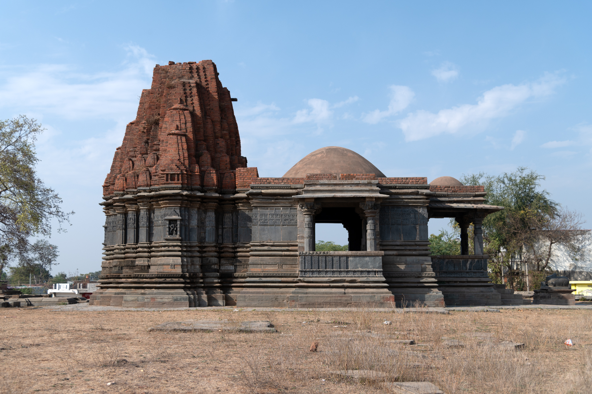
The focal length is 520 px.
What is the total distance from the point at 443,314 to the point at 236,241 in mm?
8708

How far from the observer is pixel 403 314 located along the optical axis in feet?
39.1

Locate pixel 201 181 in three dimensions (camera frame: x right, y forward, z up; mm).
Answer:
(-3706, 20172, 588)

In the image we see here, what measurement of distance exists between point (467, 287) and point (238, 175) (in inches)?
389

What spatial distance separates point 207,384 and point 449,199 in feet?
53.6

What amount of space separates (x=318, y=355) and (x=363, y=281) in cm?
1003

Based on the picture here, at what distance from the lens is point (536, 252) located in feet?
118

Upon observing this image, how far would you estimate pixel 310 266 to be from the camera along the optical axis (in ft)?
58.7

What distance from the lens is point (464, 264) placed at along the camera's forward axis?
65.3ft

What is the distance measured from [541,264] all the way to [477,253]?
19.0m

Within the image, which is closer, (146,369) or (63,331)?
(146,369)

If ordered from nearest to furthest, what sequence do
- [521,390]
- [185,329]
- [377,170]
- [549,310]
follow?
[521,390] → [185,329] → [549,310] → [377,170]

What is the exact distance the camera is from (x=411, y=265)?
1886 cm

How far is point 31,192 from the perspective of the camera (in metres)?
24.1

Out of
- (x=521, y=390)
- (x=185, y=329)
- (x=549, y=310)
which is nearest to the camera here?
(x=521, y=390)

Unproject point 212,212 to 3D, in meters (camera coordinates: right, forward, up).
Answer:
(-3.27, 20.08, -0.60)

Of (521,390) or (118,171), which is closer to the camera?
(521,390)

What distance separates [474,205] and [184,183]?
443 inches

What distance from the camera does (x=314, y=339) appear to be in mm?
9070

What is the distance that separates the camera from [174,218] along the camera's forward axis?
1916 cm

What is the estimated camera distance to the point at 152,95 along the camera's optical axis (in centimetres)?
2305

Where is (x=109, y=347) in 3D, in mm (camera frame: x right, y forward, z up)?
(-3059, 8461, -2478)

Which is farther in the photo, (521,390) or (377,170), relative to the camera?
(377,170)
